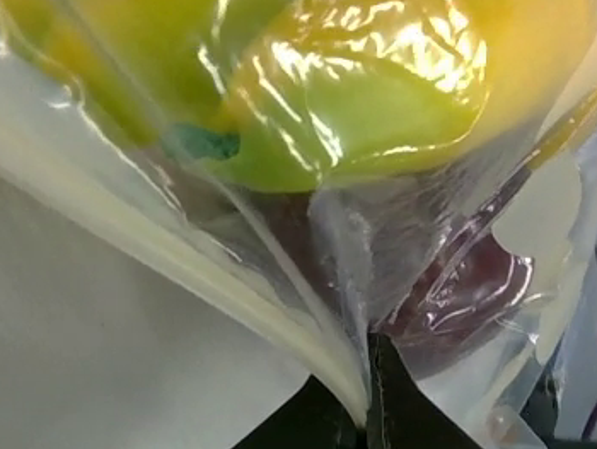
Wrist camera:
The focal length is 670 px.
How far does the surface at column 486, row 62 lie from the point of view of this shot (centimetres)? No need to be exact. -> 12 cm.
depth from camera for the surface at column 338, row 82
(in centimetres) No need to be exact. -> The camera is 11 cm from the surface at column 338, row 82.
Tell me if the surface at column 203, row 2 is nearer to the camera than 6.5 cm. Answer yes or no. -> no
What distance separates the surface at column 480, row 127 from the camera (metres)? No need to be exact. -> Somewhere near 0.12 m.
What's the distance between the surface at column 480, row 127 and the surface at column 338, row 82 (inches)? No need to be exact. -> Straight line: 1 in.
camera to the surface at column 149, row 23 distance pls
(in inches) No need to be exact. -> Maybe 4 in.
